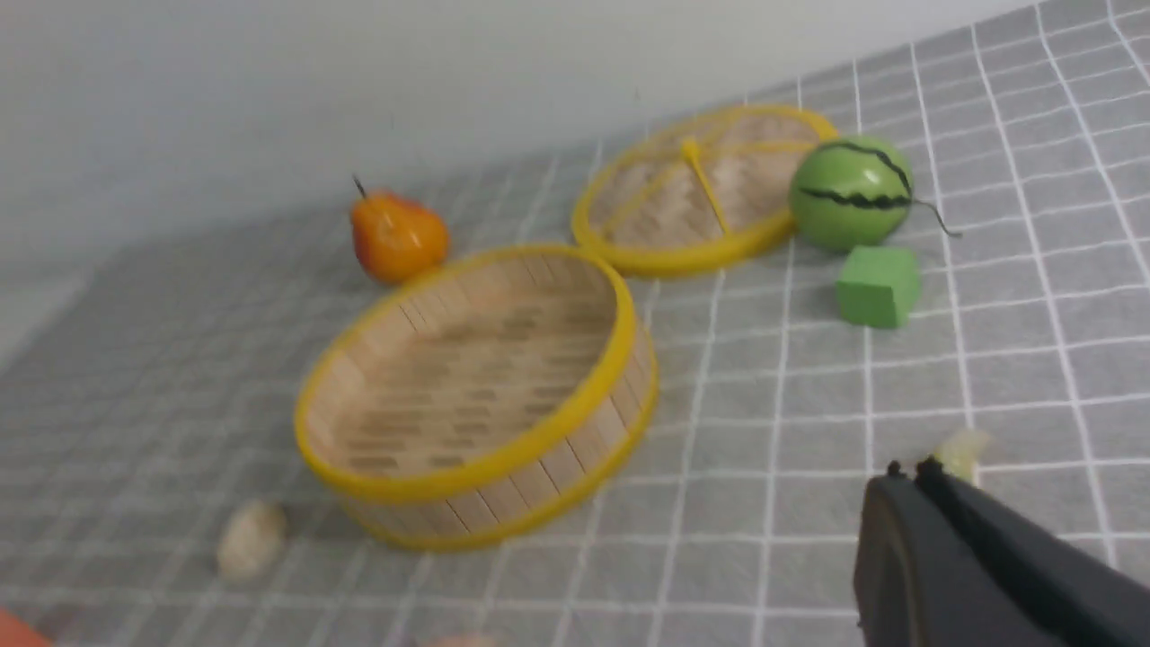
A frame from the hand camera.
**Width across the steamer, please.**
20.0 cm

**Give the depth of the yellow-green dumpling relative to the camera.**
40.3 cm

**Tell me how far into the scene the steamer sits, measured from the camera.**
44.8 cm

